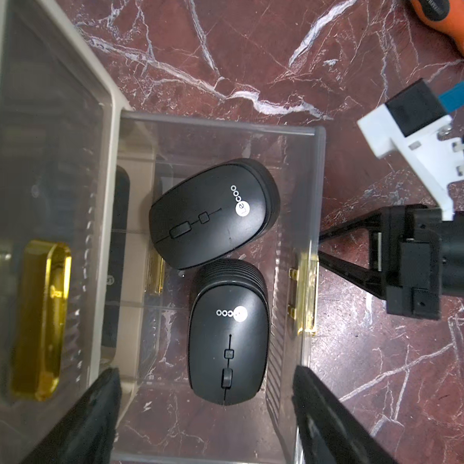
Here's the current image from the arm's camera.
<question>Which edge of the photo, left or right, is the orange screwdriver at (452, 20) nearer to?</question>
<answer>right</answer>
<question>Facing the camera, which way do I nudge the black mouse at (228, 326) so it gets nearer the orange screwdriver at (452, 20), my left or right?</question>
<answer>left</answer>
<question>Which direction should the orange screwdriver at (452, 20) be pushed, toward the camera or away from the camera, so it ends up the same distance from the lens as the black mouse at (228, 326)?</question>
<answer>toward the camera</answer>
